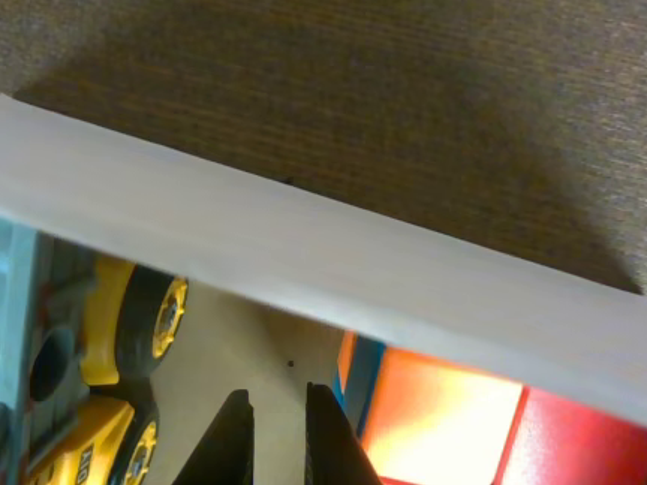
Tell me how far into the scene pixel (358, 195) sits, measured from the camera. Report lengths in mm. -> Approximately 133 mm.
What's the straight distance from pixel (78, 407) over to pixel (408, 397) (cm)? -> Around 7.4 cm.
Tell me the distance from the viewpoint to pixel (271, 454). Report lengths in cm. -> 14.3 cm.
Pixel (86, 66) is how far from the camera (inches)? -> 5.0 in or so.
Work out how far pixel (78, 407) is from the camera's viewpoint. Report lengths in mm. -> 99 mm.
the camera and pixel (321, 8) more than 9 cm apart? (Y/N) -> Y
